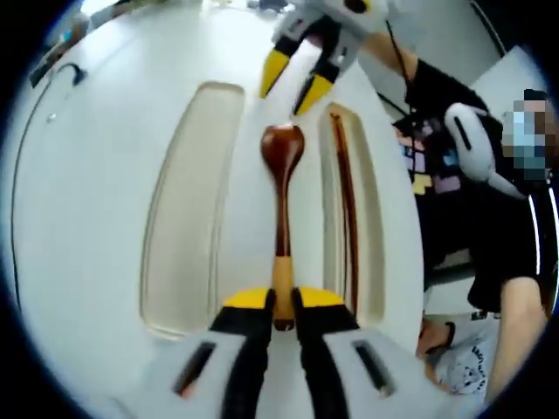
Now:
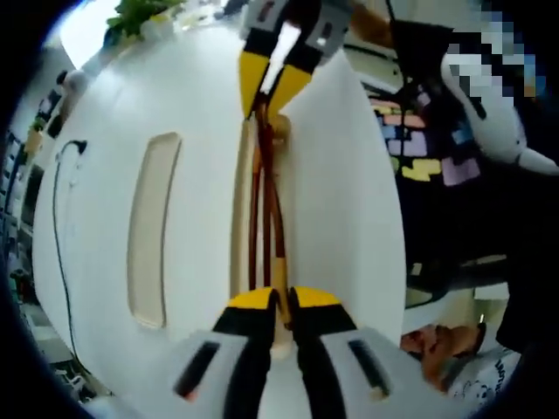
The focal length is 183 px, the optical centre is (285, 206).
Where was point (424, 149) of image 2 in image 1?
[423, 167]
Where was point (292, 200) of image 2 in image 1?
[358, 181]
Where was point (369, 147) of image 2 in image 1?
[393, 157]
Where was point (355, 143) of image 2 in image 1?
[386, 151]
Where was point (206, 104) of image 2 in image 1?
hidden
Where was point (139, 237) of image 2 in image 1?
[171, 190]
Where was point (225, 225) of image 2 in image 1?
[307, 191]
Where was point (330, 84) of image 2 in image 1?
[363, 100]
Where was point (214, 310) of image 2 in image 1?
hidden
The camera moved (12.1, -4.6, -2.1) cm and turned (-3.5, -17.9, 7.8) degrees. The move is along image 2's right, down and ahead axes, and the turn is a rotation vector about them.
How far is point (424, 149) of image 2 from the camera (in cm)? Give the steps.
Same point in image 1: (423, 167)
Lens distortion: too large to triangulate
Estimated depth ~ 19.1 cm
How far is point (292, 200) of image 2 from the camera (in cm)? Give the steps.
Same point in image 1: (358, 181)
Lens distortion: small
Corrected for the turn = (358, 181) rotated by (3.5, 17.9, -7.8) degrees = (432, 147)
Disparity in x = 432 - 292 = 140 px
Pixels from centre = 432 - 285 = 147 px
Depth = (focal length * move right - pixels from centre * move ahead) / disparity = (183 * 12.1 - 147 * (-2.1)) / 140 = (2214.3 - (-308.7)) / 140 = 2523 / 140 = 18.0 cm
